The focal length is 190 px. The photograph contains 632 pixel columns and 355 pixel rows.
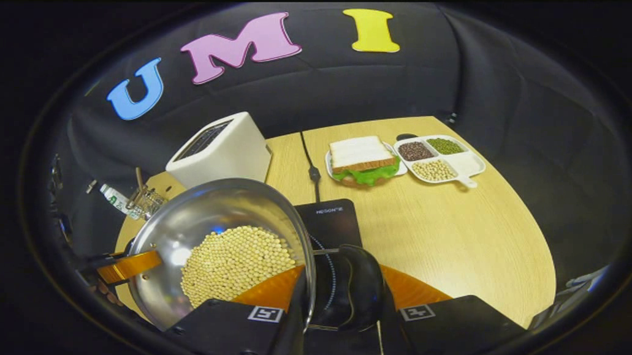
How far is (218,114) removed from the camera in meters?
0.526

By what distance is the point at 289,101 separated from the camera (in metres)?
0.533

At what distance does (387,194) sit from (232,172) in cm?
24.1

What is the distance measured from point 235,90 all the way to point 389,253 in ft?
2.048

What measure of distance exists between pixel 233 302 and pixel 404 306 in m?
0.086

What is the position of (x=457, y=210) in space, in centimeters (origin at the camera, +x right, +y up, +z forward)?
(21.3, -4.9, 21.5)

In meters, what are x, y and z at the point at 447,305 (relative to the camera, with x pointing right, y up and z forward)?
(0.059, -0.063, 0.046)

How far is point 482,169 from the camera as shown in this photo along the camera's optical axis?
245mm

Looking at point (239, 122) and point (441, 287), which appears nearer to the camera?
point (441, 287)

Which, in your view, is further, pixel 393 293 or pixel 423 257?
pixel 423 257

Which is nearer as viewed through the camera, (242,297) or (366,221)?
(242,297)

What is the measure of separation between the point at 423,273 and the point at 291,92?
23.33 inches

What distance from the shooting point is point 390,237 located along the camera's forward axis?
0.215 metres

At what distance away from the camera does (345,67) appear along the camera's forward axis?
446mm

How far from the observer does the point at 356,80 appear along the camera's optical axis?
1.582 feet

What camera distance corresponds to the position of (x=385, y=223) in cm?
23.2

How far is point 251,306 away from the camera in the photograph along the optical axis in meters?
0.062

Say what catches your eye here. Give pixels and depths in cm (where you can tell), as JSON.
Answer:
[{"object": "tabletop", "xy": [466, 245], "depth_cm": 17.2}, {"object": "steel pot", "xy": [221, 215], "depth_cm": 21.5}, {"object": "divided bean tray", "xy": [442, 159], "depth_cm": 28.7}, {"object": "sandwich plate", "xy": [362, 159]}, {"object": "white toaster", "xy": [221, 147], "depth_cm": 24.0}, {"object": "induction cooktop", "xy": [331, 220]}]
